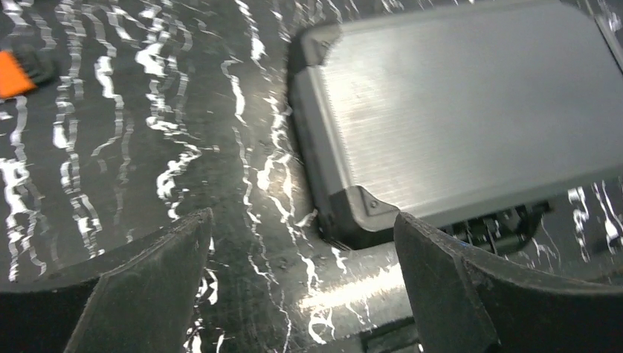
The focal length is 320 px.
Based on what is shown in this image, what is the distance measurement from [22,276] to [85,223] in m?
0.075

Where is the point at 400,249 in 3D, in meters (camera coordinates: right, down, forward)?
(0.038, 0.031, 0.138)

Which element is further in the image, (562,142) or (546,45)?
(546,45)

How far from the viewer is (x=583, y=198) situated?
399mm

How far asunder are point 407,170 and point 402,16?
5.83 inches

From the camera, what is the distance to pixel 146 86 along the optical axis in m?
0.361

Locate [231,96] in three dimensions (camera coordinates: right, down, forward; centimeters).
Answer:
(-9.2, -9.2, 37.1)

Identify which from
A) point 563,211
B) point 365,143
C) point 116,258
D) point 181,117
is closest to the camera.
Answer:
point 116,258

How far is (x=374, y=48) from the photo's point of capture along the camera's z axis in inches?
11.44

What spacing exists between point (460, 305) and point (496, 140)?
243mm

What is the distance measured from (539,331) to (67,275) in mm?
99

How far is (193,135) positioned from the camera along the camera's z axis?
357 millimetres

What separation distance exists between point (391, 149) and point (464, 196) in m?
0.071

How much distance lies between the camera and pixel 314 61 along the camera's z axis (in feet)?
0.923

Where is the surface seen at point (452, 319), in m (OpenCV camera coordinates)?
(0.039, 0.040, 0.090)

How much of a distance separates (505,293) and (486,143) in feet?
0.816

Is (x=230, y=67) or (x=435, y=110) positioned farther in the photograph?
(x=230, y=67)

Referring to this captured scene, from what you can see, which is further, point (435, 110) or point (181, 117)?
point (181, 117)

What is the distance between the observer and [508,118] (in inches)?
11.42

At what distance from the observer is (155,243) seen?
0.097 metres

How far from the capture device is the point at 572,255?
1.258 feet

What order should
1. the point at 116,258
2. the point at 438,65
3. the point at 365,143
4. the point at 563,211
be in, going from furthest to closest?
the point at 563,211 → the point at 438,65 → the point at 365,143 → the point at 116,258

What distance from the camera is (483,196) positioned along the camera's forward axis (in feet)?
0.882
